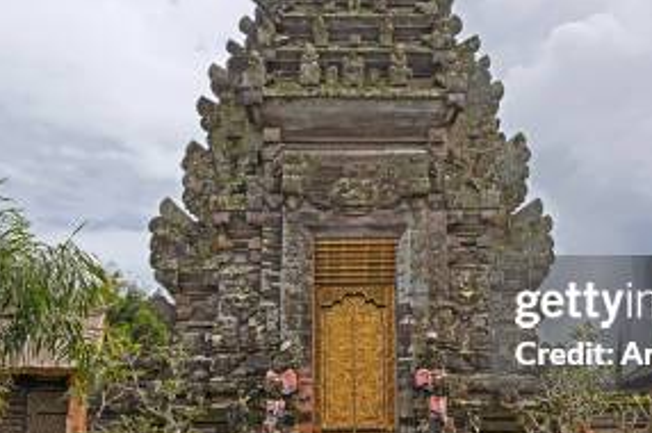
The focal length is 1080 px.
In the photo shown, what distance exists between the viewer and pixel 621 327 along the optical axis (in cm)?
2093

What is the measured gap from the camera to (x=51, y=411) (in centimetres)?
1779

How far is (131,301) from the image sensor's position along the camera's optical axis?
72.0ft

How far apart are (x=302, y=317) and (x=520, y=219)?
562cm

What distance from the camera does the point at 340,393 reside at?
2059 centimetres

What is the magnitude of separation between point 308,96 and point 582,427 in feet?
28.8

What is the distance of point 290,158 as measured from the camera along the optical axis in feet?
71.3

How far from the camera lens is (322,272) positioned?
21225mm

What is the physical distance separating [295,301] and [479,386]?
3.91 m

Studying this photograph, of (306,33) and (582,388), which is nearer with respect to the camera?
(582,388)

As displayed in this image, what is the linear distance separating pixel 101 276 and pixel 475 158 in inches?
462

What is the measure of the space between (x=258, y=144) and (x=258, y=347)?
4391 mm

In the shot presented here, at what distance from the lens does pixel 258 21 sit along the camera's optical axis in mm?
25061

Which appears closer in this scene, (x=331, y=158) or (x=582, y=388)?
(x=582, y=388)

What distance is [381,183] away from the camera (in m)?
21.4

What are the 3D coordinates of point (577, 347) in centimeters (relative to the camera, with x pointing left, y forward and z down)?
(-454, 1937, 236)

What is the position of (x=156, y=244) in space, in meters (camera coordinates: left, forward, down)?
(3.50, 22.38, 0.58)

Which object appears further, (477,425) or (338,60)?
(338,60)

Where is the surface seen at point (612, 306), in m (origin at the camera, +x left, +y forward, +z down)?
(-5.71, 21.37, 1.79)

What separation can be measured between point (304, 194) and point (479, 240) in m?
3.80

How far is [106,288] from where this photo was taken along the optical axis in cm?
1418
